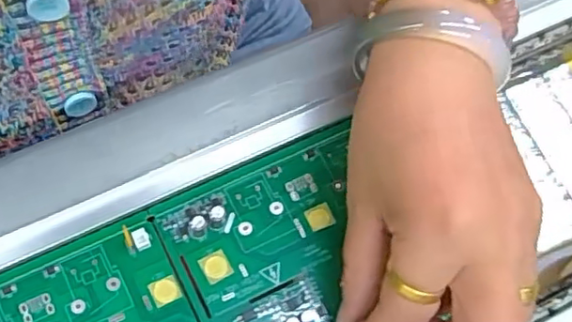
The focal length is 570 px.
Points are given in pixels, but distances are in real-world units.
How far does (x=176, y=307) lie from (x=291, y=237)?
0.062 m

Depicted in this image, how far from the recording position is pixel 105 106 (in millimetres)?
308

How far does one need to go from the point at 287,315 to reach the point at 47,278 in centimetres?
10.8

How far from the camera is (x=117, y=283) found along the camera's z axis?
9.71 inches

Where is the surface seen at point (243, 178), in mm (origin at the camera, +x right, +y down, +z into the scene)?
(-22, 9, 274)

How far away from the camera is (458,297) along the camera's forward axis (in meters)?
0.199

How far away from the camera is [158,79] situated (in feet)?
1.043

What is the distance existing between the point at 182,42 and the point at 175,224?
10.2 centimetres

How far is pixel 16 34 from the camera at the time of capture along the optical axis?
237 millimetres

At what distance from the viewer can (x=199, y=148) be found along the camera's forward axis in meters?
0.263

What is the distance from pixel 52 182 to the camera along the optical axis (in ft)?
0.820

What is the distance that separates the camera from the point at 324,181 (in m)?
0.281

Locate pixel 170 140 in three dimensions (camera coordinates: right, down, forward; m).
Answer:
(-0.055, -0.009, 0.263)

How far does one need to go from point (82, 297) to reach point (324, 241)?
113 millimetres

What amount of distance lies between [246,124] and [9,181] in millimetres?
111

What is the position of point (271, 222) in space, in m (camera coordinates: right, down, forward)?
(-0.008, 0.030, 0.268)

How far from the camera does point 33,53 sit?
0.826 ft

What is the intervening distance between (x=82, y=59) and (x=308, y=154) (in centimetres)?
11.8
